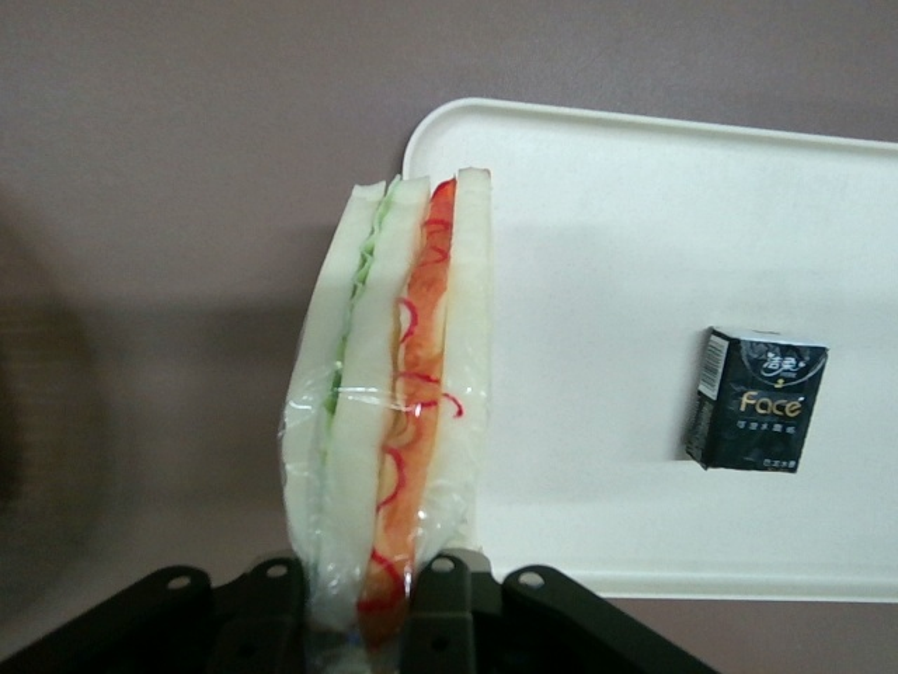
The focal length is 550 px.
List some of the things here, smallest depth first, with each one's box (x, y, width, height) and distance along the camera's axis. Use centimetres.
black tissue pack: [686, 327, 142, 146], 27.5 cm
white tray: [404, 100, 494, 501], 28.2 cm

